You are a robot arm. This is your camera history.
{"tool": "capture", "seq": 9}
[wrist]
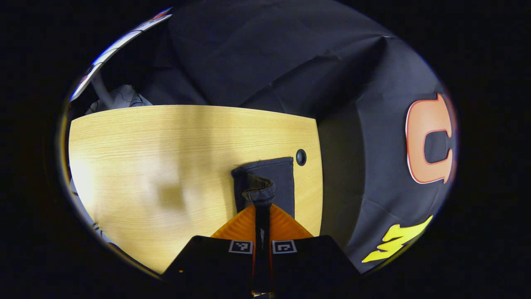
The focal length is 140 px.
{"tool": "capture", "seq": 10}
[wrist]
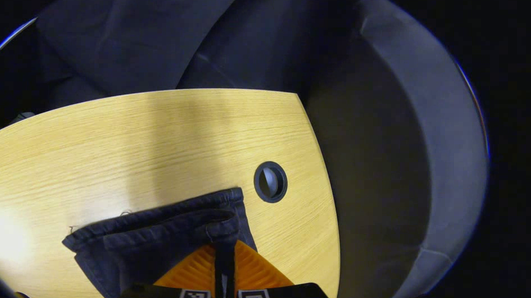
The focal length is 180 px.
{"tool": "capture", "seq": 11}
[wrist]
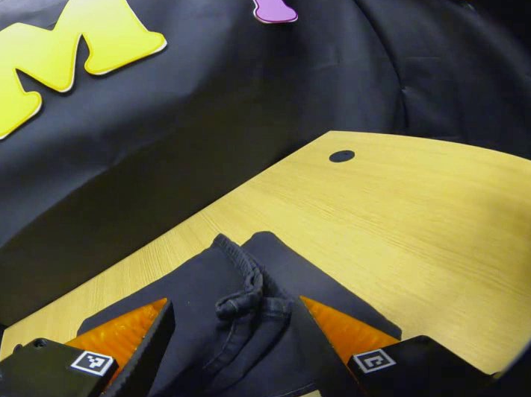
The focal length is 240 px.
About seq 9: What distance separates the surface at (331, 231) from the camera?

0.454 meters

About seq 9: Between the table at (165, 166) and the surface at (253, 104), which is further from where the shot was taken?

the surface at (253, 104)

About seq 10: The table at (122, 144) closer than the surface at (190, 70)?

yes

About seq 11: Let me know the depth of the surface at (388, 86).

0.651 meters

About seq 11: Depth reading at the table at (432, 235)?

0.202 meters

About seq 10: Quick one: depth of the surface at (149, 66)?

0.383 meters

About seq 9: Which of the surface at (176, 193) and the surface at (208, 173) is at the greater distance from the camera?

the surface at (208, 173)

